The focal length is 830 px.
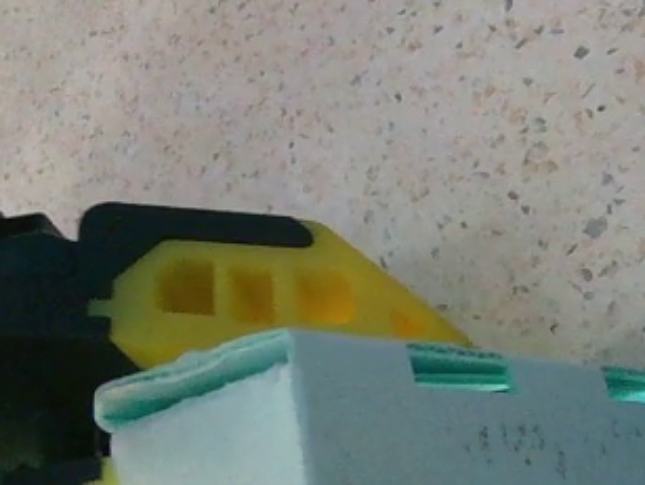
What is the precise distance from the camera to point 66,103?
36.0 centimetres

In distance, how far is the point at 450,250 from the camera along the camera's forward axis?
197mm

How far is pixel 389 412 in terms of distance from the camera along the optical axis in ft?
0.29

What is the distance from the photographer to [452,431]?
96 millimetres

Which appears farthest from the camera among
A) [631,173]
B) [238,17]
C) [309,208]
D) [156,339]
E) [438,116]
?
[238,17]

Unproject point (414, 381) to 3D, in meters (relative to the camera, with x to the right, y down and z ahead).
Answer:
(0.011, 0.016, 0.095)

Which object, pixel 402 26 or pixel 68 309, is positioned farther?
pixel 402 26

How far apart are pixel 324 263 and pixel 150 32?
0.20 m

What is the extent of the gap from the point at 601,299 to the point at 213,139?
0.494 ft

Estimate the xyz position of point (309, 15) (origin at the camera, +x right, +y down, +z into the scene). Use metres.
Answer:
(-0.004, -0.066, 0.250)

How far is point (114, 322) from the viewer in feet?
0.43

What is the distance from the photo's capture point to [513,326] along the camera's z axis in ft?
0.59

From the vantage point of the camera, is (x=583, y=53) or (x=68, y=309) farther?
(x=583, y=53)

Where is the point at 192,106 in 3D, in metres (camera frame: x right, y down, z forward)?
(-0.044, -0.046, 0.289)

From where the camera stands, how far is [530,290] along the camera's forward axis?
7.04 inches

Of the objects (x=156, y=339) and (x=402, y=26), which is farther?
(x=402, y=26)

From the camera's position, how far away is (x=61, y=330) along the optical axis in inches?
5.07

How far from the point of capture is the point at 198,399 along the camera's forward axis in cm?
9.2

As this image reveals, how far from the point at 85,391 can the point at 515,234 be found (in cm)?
9.8

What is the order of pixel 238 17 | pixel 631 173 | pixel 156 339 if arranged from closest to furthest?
pixel 156 339
pixel 631 173
pixel 238 17

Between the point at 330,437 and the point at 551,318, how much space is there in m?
0.10
